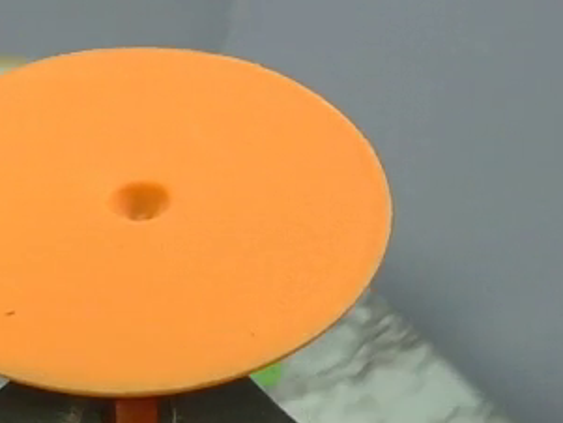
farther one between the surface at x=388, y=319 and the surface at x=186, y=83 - The surface at x=388, y=319
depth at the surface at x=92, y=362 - 8.6 centimeters
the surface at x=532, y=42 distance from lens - 75.6 centimeters
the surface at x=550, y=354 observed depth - 85.5 centimeters
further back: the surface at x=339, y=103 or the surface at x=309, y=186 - The surface at x=339, y=103
